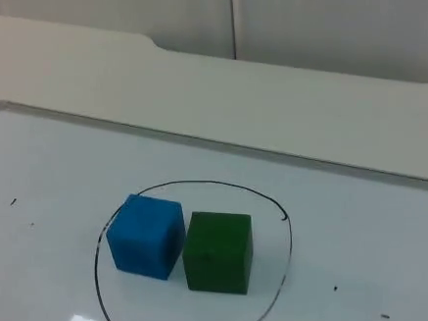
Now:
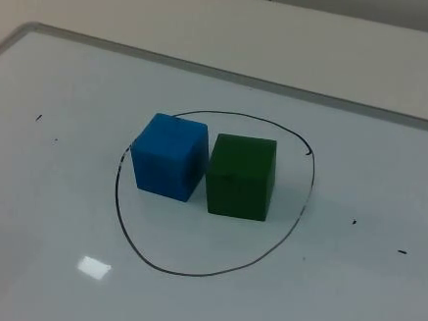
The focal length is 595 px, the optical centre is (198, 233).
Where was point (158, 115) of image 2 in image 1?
[131, 196]
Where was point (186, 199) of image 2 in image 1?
[166, 277]
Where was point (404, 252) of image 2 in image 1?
[386, 316]
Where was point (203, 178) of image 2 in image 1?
[180, 256]
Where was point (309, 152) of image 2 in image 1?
[284, 217]
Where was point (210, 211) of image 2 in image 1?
[190, 288]
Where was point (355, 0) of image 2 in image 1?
[318, 54]
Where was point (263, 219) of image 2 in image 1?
[245, 292]
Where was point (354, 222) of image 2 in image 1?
[334, 288]
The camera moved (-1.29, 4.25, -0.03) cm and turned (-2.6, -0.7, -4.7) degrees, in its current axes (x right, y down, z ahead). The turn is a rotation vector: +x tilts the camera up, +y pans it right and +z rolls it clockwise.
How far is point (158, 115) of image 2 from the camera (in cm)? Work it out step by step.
Same point in image 1: (131, 196)
Lens distortion: small
With the camera's turn undone = (131, 196) rotated by (2.6, 0.7, 4.7) degrees = (142, 164)
Shift in y = 164 - 115 = 49 px
Pixels from centre = 164 - 233 = -69 px
Depth = (focal length * move down - pixels from centre * move ahead) / shift = (595 * 4.25 - (-69) * (-0.03)) / 49 = (2528.75 - 2.07) / 49 = 2526.68 / 49 = 51.6 cm
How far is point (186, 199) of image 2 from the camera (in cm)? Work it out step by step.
Same point in image 1: (166, 277)
Lens distortion: small
With the camera's turn undone = (166, 277) rotated by (2.6, 0.7, 4.7) degrees = (171, 247)
Shift in y = 247 - 199 = 48 px
Pixels from centre = 247 - 233 = 14 px
Depth = (focal length * move down - pixels from centre * move ahead) / shift = (595 * 4.25 - 14 * (-0.03)) / 48 = (2528.75 - (-0.42)) / 48 = 2529.17 / 48 = 52.7 cm
